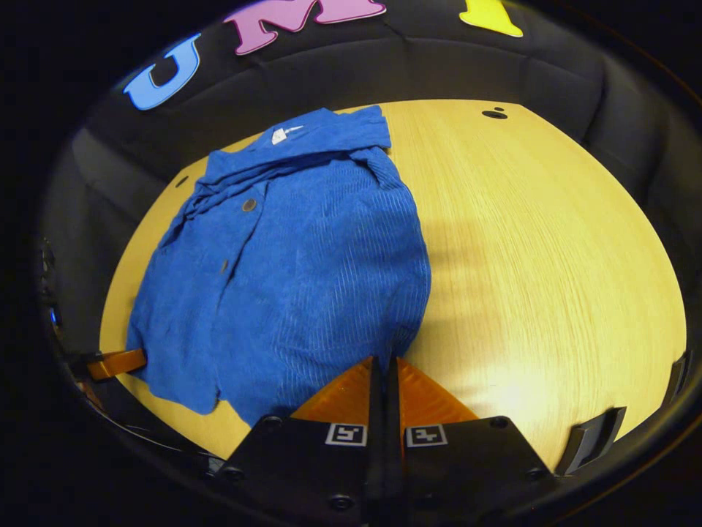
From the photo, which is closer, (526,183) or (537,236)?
(537,236)

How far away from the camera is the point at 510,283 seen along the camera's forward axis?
0.152 m

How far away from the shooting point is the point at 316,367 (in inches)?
5.85

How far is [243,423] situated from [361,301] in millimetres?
171

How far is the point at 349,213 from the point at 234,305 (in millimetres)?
152

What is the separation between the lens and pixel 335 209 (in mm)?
241

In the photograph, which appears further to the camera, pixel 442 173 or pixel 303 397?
pixel 442 173

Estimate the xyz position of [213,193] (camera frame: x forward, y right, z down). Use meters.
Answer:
(0.342, -0.247, -0.139)

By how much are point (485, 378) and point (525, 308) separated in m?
0.067

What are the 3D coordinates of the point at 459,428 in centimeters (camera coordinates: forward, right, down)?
(5.6, 3.6, 6.7)

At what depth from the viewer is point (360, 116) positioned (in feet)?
1.205

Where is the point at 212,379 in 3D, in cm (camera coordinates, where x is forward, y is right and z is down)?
(16.7, -13.8, 12.1)

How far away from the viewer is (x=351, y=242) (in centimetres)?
20.2

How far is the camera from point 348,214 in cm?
22.6

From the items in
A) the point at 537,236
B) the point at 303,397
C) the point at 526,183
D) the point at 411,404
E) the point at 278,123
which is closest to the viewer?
the point at 411,404

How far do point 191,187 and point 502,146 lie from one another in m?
0.685

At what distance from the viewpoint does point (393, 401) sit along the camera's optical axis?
9.0 centimetres

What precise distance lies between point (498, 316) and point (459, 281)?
0.044m

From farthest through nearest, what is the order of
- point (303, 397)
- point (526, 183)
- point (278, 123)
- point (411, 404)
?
point (278, 123), point (526, 183), point (303, 397), point (411, 404)

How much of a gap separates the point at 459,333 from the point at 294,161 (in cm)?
32.0

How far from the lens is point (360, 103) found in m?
0.472

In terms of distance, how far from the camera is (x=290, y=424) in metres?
0.066

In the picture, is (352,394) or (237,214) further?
(237,214)
